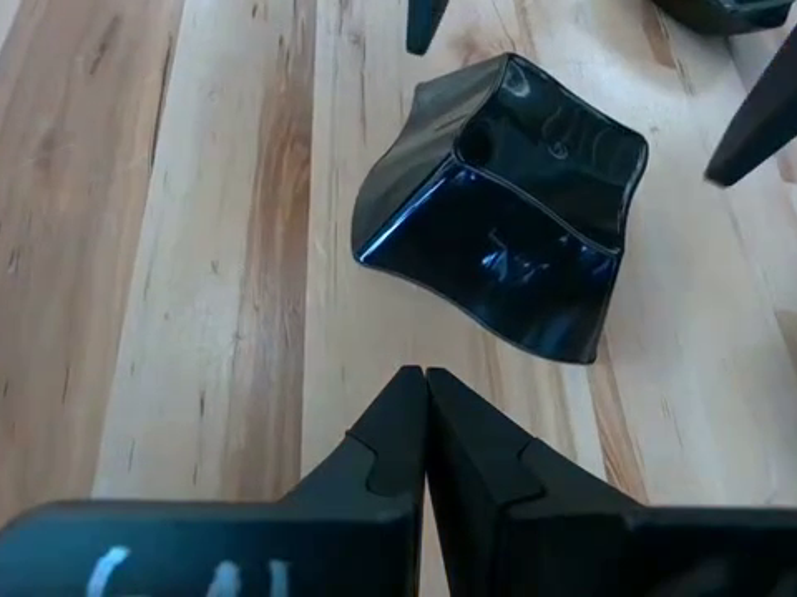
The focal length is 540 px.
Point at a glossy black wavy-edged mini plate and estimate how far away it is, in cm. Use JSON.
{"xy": [498, 189], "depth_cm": 13.8}
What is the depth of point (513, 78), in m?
0.149
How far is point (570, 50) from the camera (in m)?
0.238
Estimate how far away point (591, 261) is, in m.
0.145
